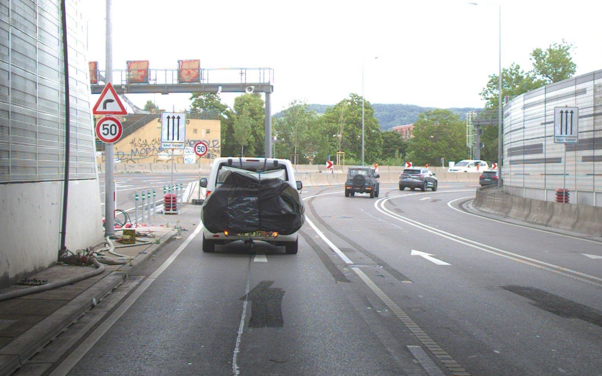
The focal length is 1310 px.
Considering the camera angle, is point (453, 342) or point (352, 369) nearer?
point (352, 369)

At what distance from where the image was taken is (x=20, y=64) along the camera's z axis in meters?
16.9

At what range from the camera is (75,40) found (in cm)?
2132

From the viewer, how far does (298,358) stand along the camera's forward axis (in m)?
11.1

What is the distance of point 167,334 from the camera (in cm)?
1257

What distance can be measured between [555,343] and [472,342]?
78 cm

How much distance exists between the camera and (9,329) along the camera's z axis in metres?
12.3

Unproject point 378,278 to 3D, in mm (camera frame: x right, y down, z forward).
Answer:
(1145, 1337, 19364)

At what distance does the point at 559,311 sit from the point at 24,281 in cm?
692

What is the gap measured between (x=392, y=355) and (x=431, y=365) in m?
0.62

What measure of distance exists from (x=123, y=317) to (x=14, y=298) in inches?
65.0

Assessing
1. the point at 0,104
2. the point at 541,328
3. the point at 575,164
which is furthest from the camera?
the point at 575,164

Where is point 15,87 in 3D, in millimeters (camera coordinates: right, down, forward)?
(-3619, -1265, 16671)

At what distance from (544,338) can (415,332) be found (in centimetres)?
127

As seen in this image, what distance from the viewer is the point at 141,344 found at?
11.8 meters

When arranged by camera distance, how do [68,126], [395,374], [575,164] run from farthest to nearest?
[575,164] → [68,126] → [395,374]

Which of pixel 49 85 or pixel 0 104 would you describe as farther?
pixel 49 85

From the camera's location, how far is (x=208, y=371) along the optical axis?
33.8ft

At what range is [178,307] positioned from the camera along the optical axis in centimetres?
1509

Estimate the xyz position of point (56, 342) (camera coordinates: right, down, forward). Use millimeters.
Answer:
(-2228, 1400, 11998)

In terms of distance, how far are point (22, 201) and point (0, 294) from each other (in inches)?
70.3

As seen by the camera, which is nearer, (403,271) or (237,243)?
(403,271)

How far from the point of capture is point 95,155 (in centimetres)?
2371
